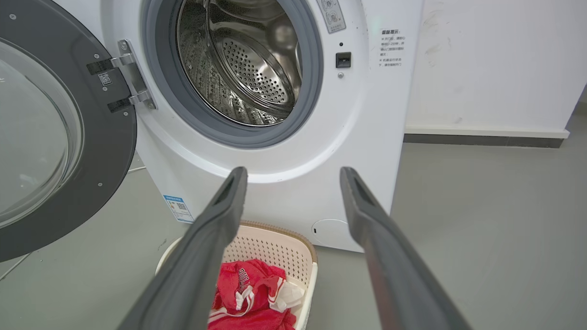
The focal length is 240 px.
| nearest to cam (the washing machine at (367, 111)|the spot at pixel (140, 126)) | The washing machine at (367, 111) |
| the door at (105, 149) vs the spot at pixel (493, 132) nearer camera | The door at (105, 149) |
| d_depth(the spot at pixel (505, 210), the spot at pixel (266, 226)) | 139 mm |
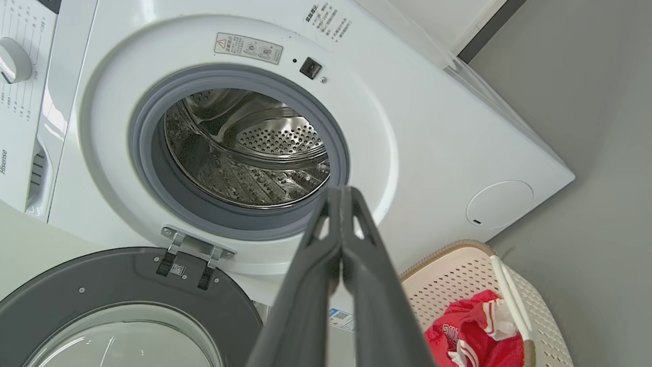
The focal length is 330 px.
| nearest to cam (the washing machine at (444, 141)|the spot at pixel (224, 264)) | The washing machine at (444, 141) |
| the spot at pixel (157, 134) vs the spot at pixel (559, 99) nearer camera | The spot at pixel (157, 134) |
